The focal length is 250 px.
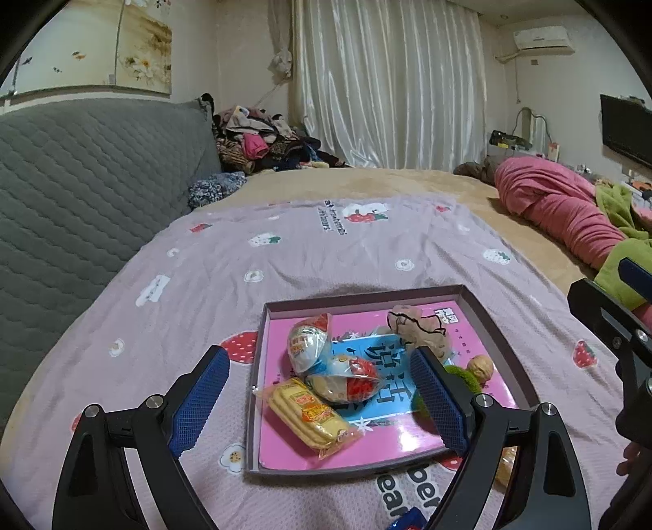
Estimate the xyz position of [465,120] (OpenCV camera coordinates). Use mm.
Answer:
(1637, -1819, 2103)

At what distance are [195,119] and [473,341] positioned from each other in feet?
5.241

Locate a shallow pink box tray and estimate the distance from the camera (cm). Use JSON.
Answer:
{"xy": [491, 328], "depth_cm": 28.2}

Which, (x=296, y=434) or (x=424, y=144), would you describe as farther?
(x=424, y=144)

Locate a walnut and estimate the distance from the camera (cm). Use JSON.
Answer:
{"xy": [481, 363], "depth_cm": 23.3}

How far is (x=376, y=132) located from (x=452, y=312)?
2343 millimetres

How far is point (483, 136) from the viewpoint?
87.14 inches

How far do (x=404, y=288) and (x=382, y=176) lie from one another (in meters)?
0.969

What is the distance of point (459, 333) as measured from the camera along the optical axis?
0.308m

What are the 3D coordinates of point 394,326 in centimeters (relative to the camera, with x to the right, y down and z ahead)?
(7.4, 4.8, 24.9)

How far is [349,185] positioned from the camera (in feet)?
3.350

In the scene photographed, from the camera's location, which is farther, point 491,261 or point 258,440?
point 491,261

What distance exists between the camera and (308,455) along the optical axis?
0.197m

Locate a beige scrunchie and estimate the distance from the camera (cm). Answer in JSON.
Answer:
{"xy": [416, 324], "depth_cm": 23.9}

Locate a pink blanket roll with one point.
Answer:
(558, 212)

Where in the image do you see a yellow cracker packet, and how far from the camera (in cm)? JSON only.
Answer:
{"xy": [308, 414], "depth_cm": 20.0}

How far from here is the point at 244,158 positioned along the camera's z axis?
1423 millimetres

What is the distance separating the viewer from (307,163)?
1668 millimetres

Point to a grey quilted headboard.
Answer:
(82,184)

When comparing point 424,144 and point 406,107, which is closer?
point 406,107

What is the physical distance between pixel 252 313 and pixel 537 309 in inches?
18.84

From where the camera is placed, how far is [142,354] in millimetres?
287

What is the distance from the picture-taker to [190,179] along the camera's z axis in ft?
3.342
